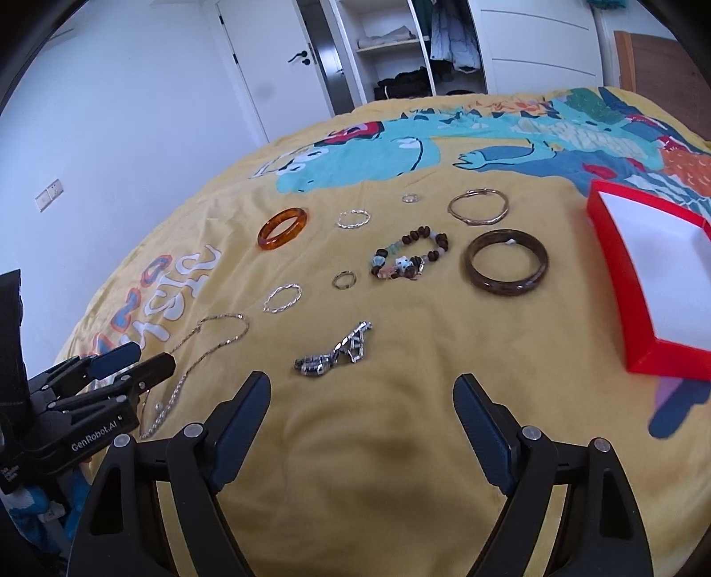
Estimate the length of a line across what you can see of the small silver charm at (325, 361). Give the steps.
Real size ≈ 4.9 cm
Edges: (303, 374), (364, 339)
Size in pixels = √((364 − 303)² + (374 − 339)²) = 70 px
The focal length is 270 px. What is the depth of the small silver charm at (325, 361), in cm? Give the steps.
Distance = focal length × real size / size in pixels = 270 × 4.9 / 70 = 18.9 cm
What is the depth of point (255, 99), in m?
1.66
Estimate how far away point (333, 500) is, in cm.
11.8
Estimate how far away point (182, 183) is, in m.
1.44
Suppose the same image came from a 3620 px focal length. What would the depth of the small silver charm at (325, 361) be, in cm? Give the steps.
Distance = focal length × real size / size in pixels = 3620 × 4.9 / 70 = 253.4 cm
